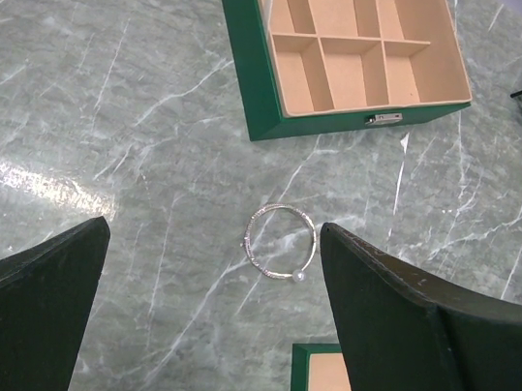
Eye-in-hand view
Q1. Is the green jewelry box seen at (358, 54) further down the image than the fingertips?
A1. No

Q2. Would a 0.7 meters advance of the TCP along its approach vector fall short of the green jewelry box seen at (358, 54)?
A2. No

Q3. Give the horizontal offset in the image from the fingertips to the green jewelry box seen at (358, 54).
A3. Right 0.146 meters

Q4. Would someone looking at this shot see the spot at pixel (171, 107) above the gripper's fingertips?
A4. Yes

